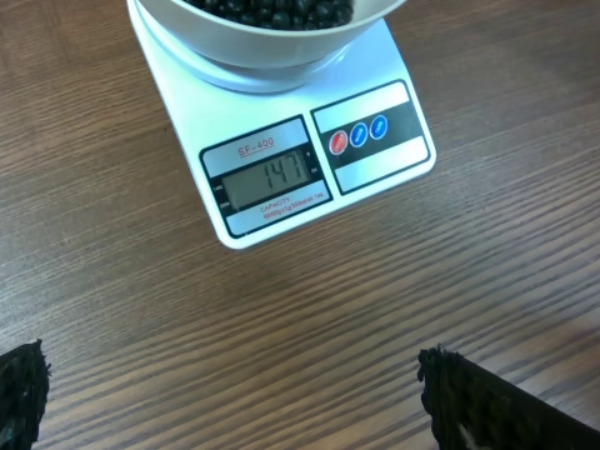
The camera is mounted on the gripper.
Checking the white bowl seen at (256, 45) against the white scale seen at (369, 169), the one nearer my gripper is the white bowl.
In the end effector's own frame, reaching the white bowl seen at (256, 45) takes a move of 6 mm right, 65 mm up and 117 mm forward.
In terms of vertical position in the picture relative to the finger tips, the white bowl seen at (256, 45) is further up.
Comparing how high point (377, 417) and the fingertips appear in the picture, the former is lower.
